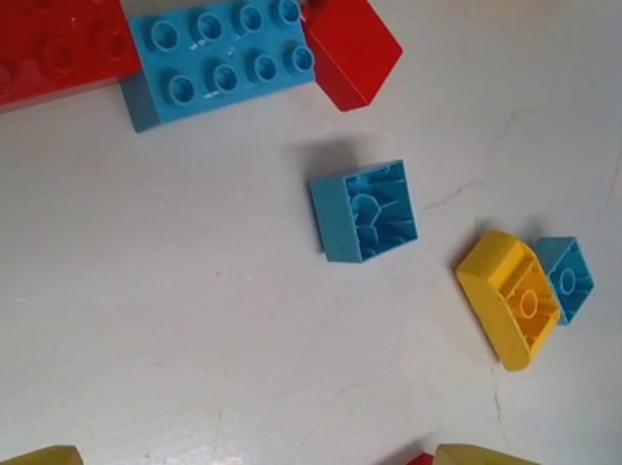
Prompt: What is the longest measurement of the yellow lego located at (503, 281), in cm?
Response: About 5.9 centimeters

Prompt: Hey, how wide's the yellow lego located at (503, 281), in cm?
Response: About 3.7 centimeters

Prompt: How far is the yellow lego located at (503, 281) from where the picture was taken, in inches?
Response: About 10.8 inches

